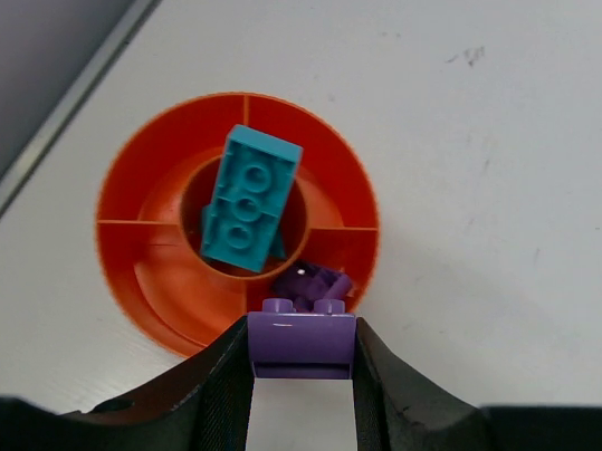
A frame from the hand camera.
Relative to the camera, the teal brick at pixel x=251, y=199 sits at a depth of 20 centimeters.
The distance between the camera and the purple brick at pixel x=312, y=281 comes out to 26 centimeters.
At its longest, the teal brick at pixel x=251, y=199 measures roughly 7 centimeters.
Edge to edge, the teal brick at pixel x=251, y=199 spans 3 centimeters.
